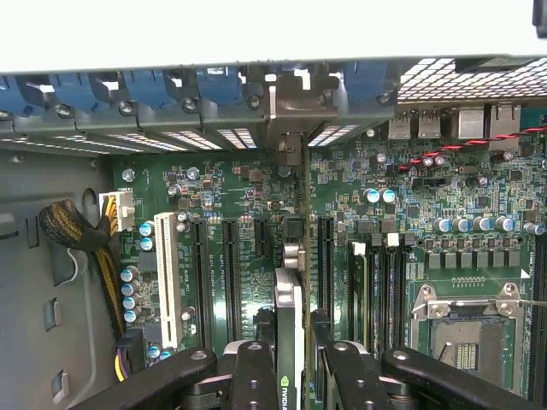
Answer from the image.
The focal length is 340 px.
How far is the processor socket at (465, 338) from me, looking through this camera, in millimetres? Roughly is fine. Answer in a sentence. Judging by eye, the processor socket at (465, 338) is 225 millimeters from the camera.
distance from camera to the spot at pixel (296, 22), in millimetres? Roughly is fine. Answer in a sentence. The camera sees the spot at pixel (296, 22) at a depth of 64 millimeters.
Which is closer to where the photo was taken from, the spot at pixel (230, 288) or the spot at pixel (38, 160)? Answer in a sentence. Between the spot at pixel (230, 288) and the spot at pixel (38, 160), the one that comes first in depth is the spot at pixel (38, 160).
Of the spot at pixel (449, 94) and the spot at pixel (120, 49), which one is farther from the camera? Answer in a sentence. Between the spot at pixel (120, 49) and the spot at pixel (449, 94), the object deeper in the scene is the spot at pixel (449, 94).
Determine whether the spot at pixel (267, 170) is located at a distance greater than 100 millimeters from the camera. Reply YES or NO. YES.
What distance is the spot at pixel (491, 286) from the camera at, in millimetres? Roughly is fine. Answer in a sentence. The z-distance from the camera to the spot at pixel (491, 286) is 223 millimeters.
